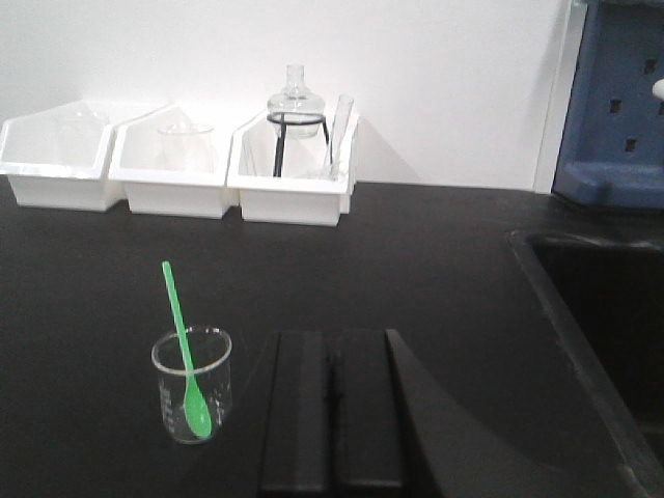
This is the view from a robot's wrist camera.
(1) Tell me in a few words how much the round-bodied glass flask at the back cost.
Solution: Can't tell from the photo.
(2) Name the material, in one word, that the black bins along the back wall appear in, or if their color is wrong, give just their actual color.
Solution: White
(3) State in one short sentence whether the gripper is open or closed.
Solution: The gripper looks closed.
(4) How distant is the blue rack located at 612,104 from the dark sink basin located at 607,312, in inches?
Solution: About 12.2 inches.
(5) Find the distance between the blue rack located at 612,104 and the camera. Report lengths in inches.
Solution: About 29.9 inches.
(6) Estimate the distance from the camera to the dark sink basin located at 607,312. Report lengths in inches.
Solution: About 26.8 inches.
